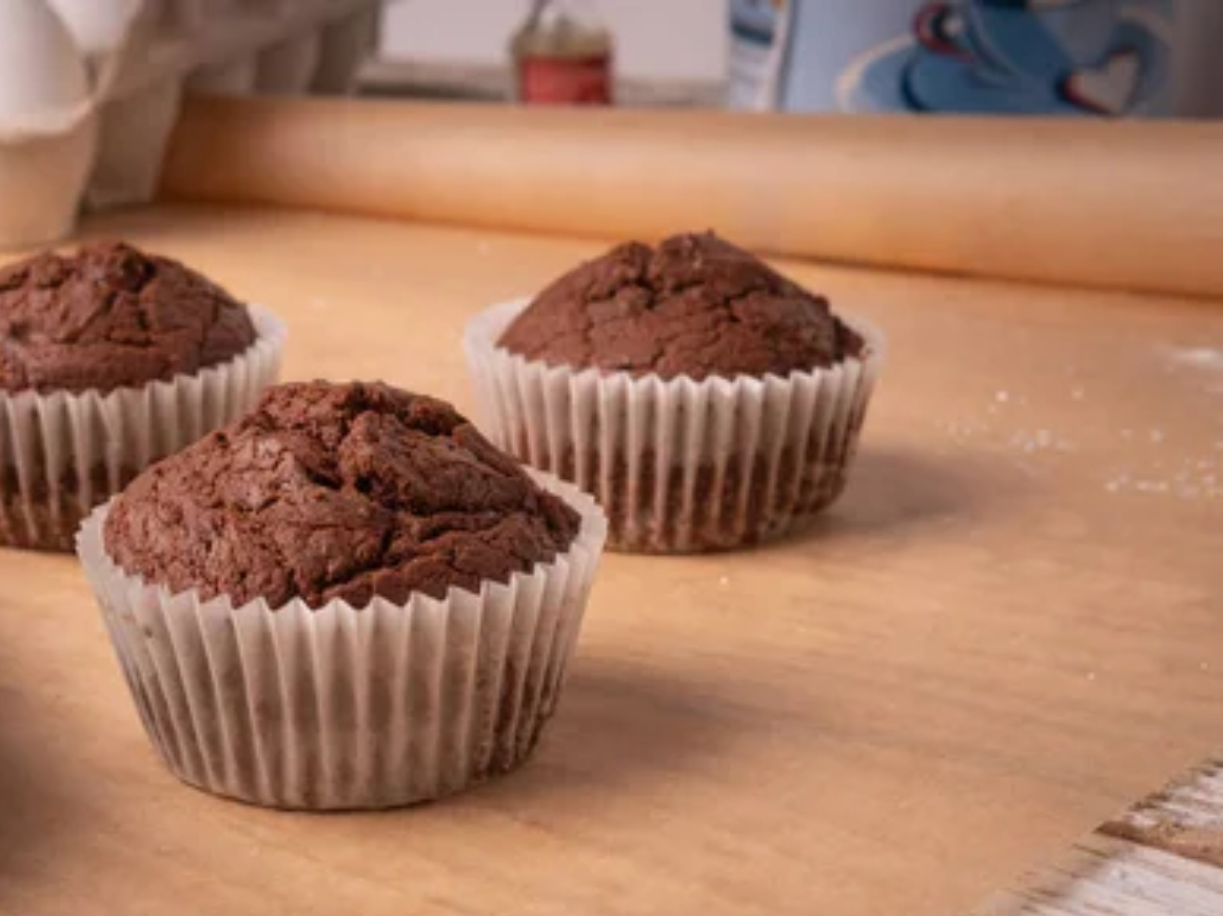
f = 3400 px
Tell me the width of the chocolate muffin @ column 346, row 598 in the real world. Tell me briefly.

Around 66 millimeters across.

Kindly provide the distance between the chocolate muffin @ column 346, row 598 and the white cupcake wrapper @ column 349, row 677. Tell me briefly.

About 11 millimeters, straight-line.

